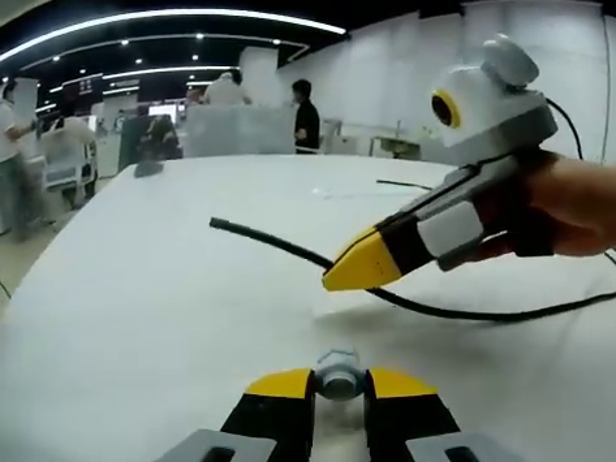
The surface at (491, 323) lies at a distance from the surface at (261, 286) of about 19.4 cm.
The segment joining the surface at (542, 194) and the surface at (435, 298) has a length of 13.4 cm.
The depth at the surface at (261, 286) is 22.4 cm.
The straight-line distance between the surface at (420, 169) and the surface at (404, 109) is 253.3 cm.
